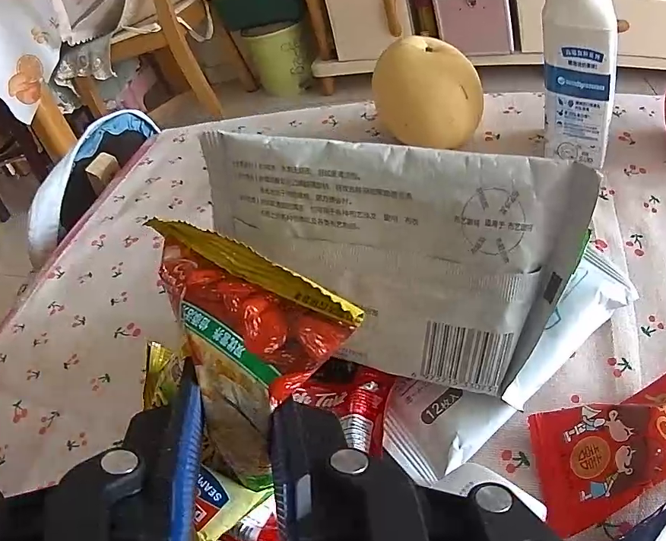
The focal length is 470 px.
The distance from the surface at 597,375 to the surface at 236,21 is 153 cm.
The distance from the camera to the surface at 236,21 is 137 cm.
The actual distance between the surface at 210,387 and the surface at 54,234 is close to 41 cm.
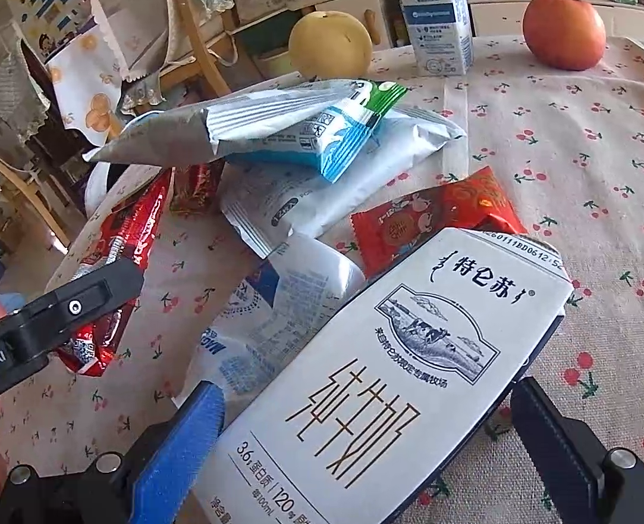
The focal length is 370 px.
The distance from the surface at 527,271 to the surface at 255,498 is 11 cm.
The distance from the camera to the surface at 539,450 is 7 cm.
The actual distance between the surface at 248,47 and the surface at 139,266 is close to 156 cm.
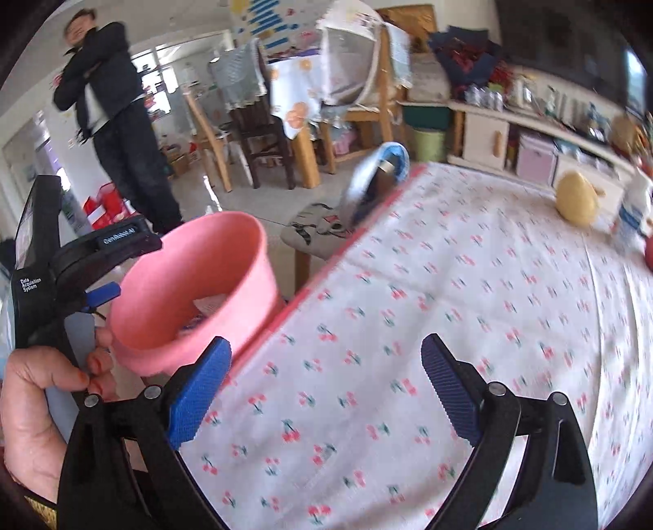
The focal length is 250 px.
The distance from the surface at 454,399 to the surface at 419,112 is 156 cm.
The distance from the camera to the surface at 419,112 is 120 cm.
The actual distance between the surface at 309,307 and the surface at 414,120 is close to 150 cm.
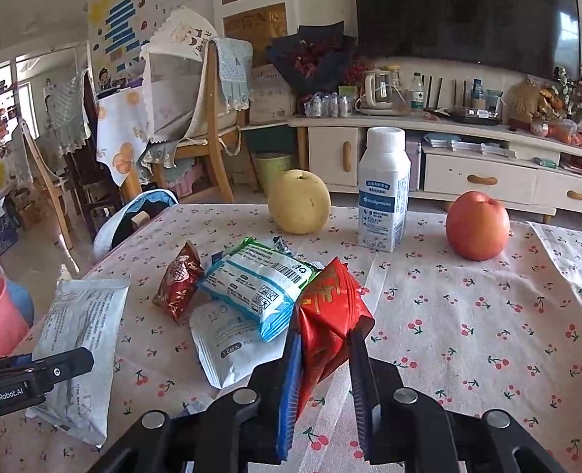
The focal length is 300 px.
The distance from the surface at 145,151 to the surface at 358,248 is 140 cm.
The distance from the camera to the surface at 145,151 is 138 cm.
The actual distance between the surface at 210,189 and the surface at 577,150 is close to 209 cm.
